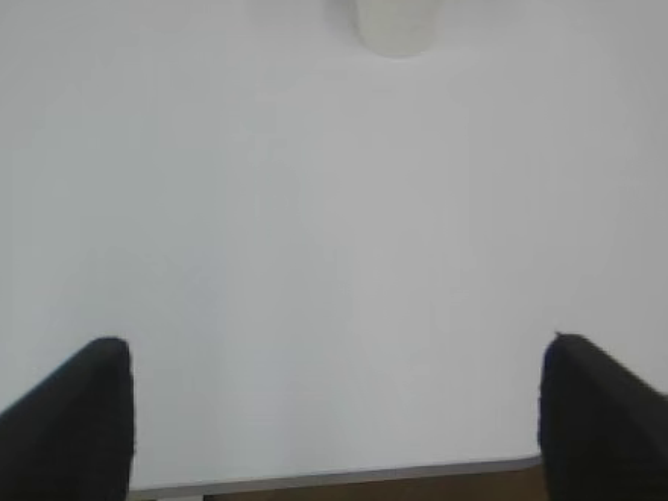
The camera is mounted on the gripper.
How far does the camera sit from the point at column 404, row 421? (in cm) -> 36.3 centimeters
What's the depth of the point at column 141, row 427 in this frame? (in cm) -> 35.9 centimeters
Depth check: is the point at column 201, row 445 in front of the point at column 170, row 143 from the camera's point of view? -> yes
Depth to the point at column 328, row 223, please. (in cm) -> 42.4 centimeters
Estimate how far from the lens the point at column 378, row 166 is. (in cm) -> 44.6 centimeters
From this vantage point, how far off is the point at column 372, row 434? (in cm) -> 35.9 centimeters
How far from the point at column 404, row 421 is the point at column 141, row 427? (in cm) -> 12.4 centimeters
